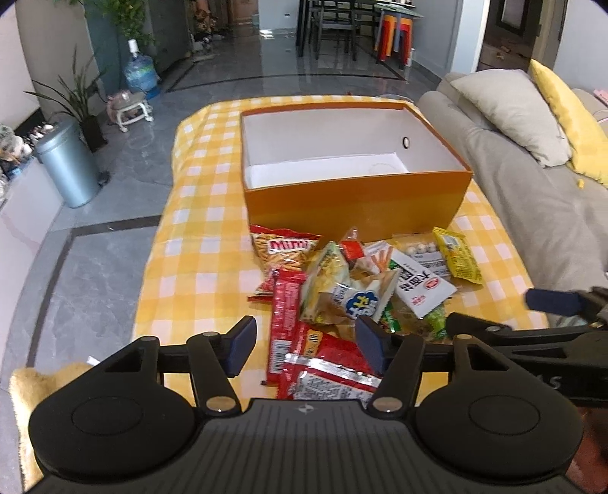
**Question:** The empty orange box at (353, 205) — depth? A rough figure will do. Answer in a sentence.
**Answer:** Along the camera's viewing axis, the empty orange box at (353, 205) is 0.32 meters out.

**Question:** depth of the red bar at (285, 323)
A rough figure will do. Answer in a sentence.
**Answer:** The red bar at (285, 323) is at a depth of 0.28 meters.

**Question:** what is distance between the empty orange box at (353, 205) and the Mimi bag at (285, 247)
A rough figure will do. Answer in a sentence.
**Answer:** A string stretched from the empty orange box at (353, 205) to the Mimi bag at (285, 247) would measure 0.09 meters.

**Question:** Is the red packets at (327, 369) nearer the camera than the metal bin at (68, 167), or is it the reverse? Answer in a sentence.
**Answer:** Between the red packets at (327, 369) and the metal bin at (68, 167), the lens is nearest to the red packets.

